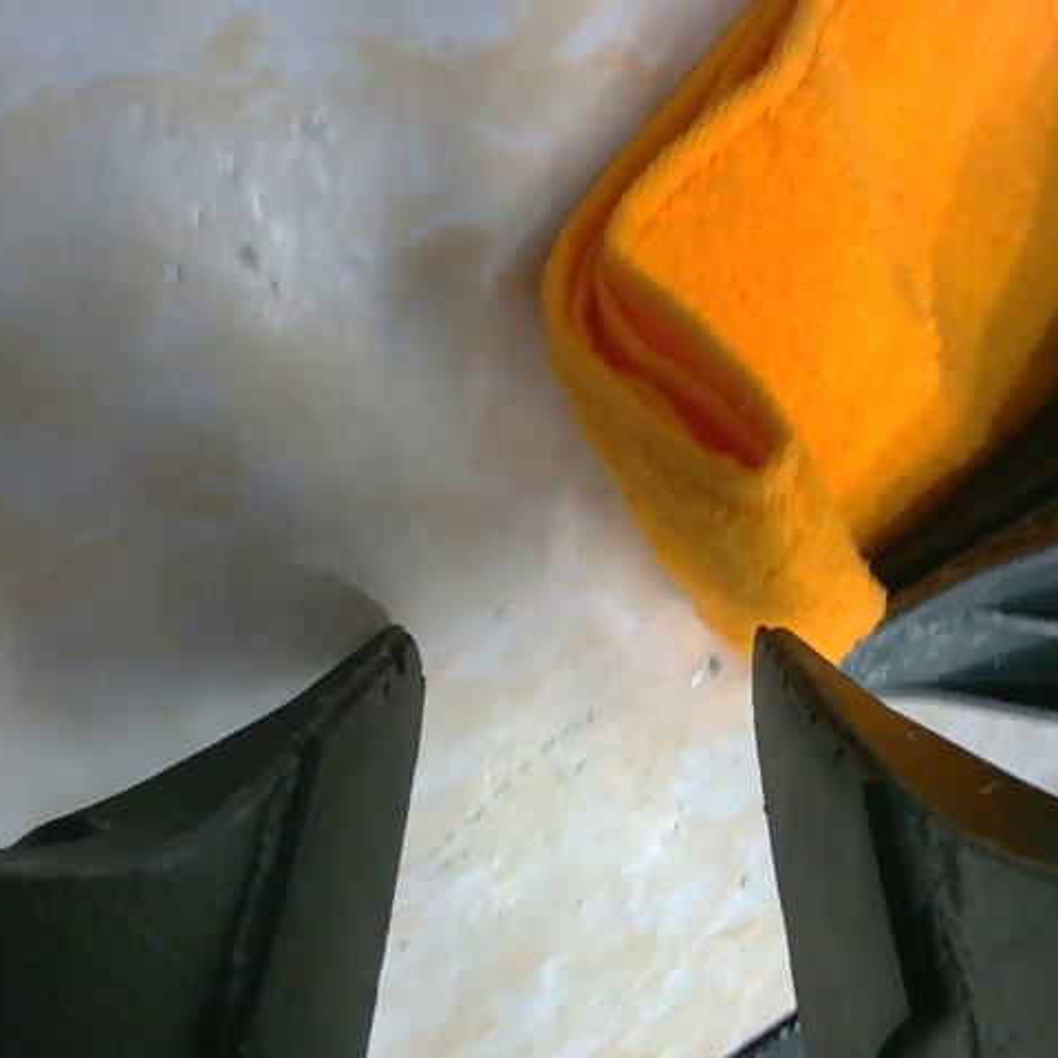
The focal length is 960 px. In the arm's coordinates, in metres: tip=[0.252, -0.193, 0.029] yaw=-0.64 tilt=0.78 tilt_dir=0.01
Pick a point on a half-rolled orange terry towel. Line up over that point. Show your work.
Half-rolled orange terry towel: pixel (862, 236)
Where the gripper would land: (510, 601)
Error right in the image ≈ 0.069 m
Error up in the image ≈ 0.056 m
Image right, in the arm's axes = (cos(yaw), sin(yaw)) = (cos(-0.64), sin(-0.64)) = (0.802, -0.597)
Image up, in the arm's axes = (-sin(yaw), cos(yaw)) = (0.597, 0.802)
Move = error right × image right + error up × image up = 0.069 × (0.802, -0.597) + 0.056 × (0.597, 0.802) = (0.089, 0.004) m
New position = tip + move = (0.252, -0.193) + (0.089, 0.004) = (0.341, -0.189) m
Distance to move = √(0.089² + 0.004²) = 0.089 m
Lined up to begin with (within 0.02 m)? 0.089 ≥ 0.02, so no
